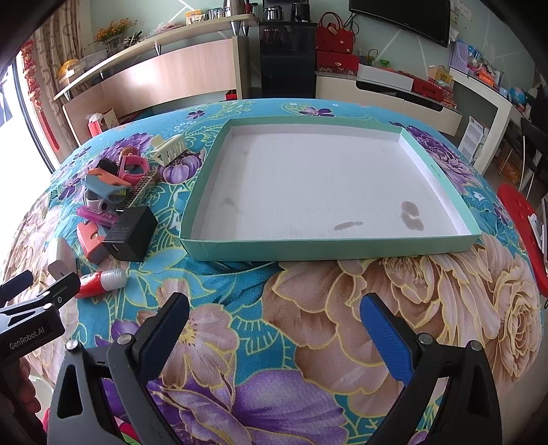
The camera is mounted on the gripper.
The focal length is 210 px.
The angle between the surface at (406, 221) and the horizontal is 0°.
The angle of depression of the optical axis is 49°.
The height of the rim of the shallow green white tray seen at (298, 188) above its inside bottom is 0.026 m.
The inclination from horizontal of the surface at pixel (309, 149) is 1°.
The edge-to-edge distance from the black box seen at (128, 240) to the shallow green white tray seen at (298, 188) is 0.043 m.
